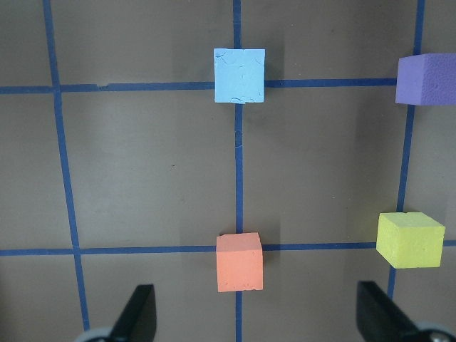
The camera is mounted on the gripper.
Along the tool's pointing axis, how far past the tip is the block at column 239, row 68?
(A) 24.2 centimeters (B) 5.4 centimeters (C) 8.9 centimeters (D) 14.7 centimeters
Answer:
A
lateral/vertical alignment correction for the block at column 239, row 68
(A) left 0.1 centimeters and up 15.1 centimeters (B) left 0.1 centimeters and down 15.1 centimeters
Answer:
A
